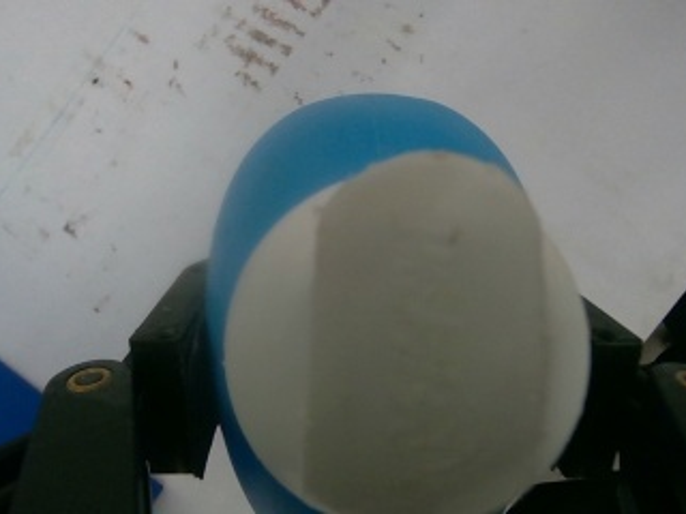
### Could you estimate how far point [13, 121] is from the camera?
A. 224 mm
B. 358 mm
A.

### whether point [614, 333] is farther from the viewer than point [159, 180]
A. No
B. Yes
A.

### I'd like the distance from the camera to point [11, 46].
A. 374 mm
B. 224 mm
B.

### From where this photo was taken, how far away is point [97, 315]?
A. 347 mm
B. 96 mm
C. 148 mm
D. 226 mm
D.

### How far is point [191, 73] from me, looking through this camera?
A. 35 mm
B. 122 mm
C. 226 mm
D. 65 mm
C.

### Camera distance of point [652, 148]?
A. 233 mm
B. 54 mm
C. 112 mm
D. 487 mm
A.

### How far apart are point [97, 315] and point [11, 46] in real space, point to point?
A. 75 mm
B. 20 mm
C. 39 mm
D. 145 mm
D.

